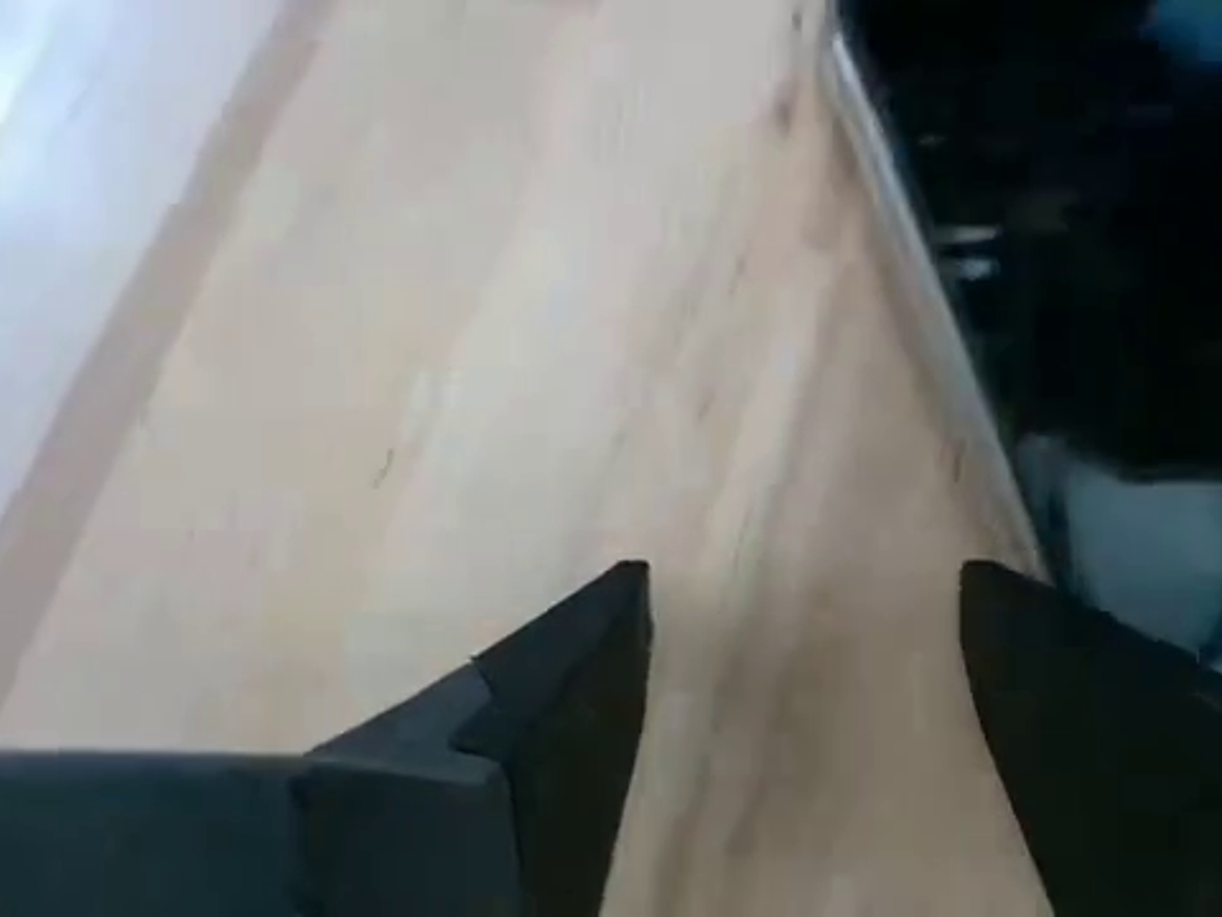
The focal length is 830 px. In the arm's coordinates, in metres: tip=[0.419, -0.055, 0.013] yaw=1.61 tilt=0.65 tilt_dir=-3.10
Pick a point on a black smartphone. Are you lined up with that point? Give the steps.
Black smartphone: pixel (1093, 230)
Where the gripper would land if lowered vertically: (787, 624)
Offset right in the picture ≈ 0.045 m
Offset up in the picture ≈ 0.055 m
Picture right, in the arm's axes = (cos(yaw), sin(yaw)) = (cos(1.61), sin(1.61)) = (-0.039, 0.999)
Picture up, in the arm's axes = (-sin(yaw), cos(yaw)) = (-0.999, -0.039)
Move = offset right · picture right + offset up · picture up = 0.045 · (-0.039, 0.999) + 0.055 · (-0.999, -0.039) = (-0.057, 0.043) m
Target = tip + move = (0.419, -0.055) + (-0.057, 0.043) = (0.362, -0.012) m
Length of the move = √((-0.057)² + 0.043²) = 0.071 m
Lined up (within 0.02 m)? 0.071 ≥ 0.02, so no
